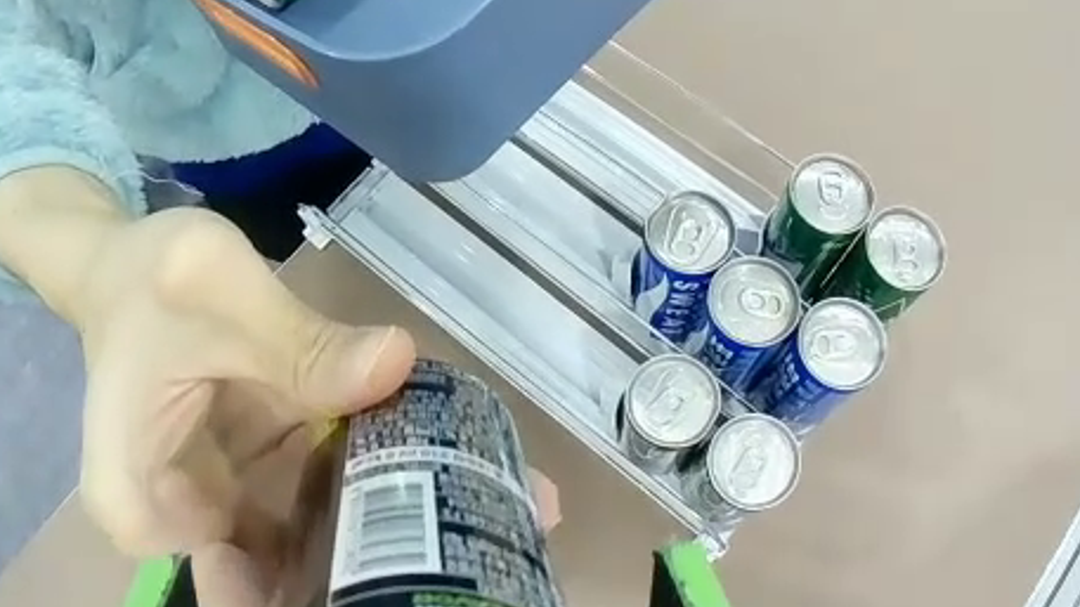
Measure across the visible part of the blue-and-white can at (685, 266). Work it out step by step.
Physical size ≈ 4.1 cm
Opposite edges: (642, 250), (710, 276)
Size in the image = √((710 - 642)² + (276 - 250)²) = 73 px
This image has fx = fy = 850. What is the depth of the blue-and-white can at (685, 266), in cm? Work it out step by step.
Depth = focal length × physical size / size in the image = 850 × 4.1 / 73 = 47.7 cm
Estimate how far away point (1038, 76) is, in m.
0.592
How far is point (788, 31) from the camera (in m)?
0.639
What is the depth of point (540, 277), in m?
0.608
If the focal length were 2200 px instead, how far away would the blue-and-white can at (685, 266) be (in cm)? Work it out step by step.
Depth = focal length × physical size / size in the image = 2200 × 4.1 / 73 = 123.6 cm
